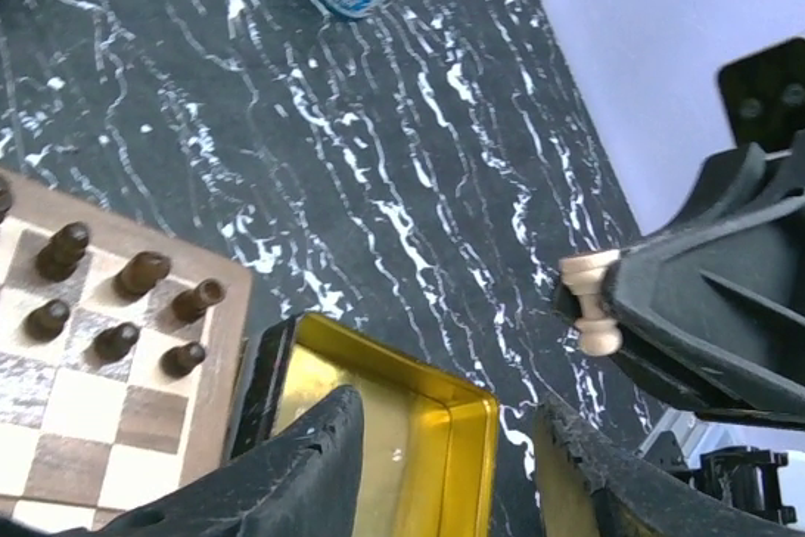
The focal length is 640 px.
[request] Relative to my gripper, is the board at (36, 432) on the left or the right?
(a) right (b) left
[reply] (b)
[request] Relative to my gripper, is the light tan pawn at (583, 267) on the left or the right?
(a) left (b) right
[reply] (b)
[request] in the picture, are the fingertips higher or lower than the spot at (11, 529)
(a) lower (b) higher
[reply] (b)
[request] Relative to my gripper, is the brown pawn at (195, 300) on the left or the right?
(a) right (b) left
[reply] (b)
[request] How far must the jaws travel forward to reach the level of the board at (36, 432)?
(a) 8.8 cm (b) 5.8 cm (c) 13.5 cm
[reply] (b)
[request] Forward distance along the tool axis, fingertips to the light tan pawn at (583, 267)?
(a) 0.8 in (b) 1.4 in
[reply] (b)
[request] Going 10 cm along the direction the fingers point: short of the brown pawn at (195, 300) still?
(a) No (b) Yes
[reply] (b)
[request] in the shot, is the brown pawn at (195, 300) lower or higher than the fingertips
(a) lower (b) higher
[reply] (b)
